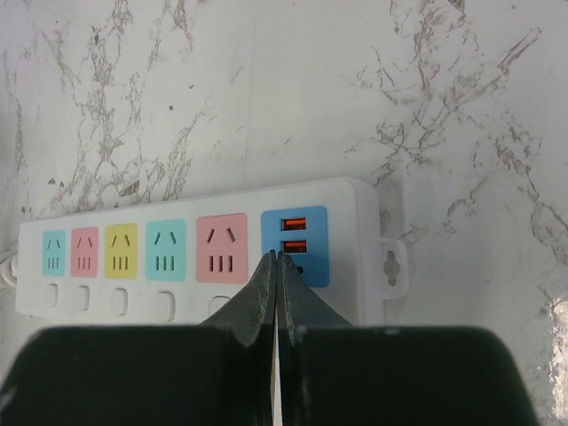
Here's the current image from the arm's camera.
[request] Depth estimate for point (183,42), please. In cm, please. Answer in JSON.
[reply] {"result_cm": 24.9}
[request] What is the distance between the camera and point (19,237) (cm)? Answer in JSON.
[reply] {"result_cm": 29.0}
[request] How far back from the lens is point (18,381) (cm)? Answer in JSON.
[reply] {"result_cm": 3.1}
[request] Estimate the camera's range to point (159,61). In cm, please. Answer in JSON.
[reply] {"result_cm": 26.1}
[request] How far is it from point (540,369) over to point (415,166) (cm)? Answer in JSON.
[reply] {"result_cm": 9.1}
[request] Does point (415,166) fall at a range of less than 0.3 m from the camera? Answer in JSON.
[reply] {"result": true}
